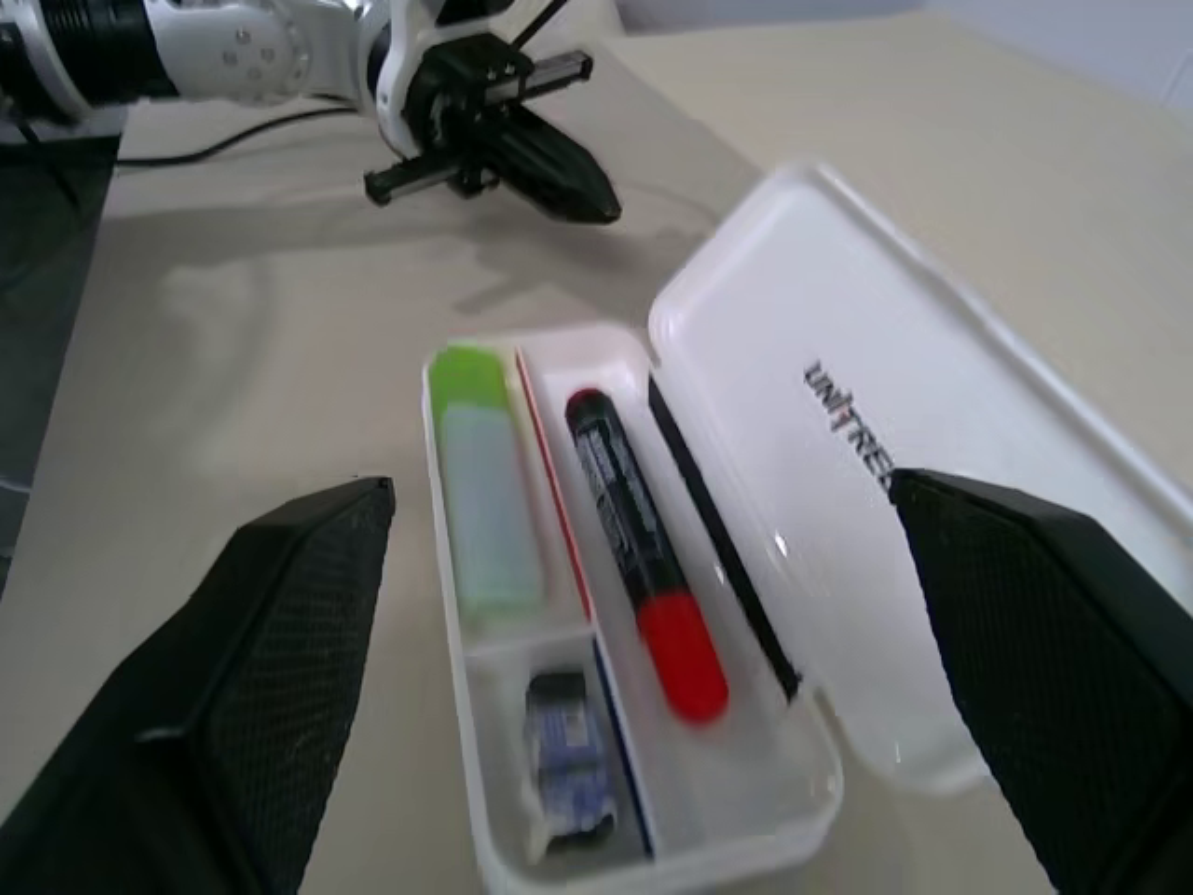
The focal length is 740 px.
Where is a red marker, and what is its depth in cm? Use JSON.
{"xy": [668, 616], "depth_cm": 21.7}
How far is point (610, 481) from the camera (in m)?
0.255
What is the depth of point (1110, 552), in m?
0.070
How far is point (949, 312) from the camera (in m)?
0.212
